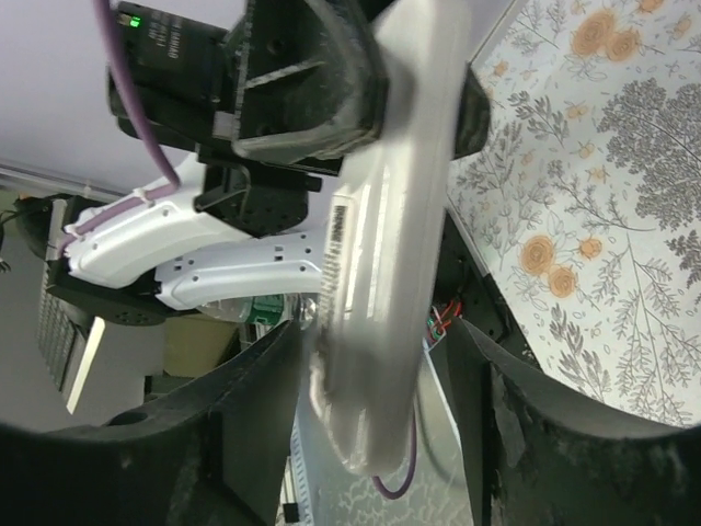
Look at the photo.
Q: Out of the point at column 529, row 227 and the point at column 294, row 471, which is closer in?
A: the point at column 529, row 227
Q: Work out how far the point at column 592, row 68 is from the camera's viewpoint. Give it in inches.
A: 17.2 in
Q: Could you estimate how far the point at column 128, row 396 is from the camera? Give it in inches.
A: 86.1 in
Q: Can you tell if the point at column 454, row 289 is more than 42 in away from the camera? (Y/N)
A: N
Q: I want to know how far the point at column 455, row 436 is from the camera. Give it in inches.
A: 19.5 in
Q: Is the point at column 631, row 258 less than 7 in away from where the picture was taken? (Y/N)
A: N
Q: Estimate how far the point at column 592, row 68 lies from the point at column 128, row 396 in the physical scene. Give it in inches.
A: 89.8 in
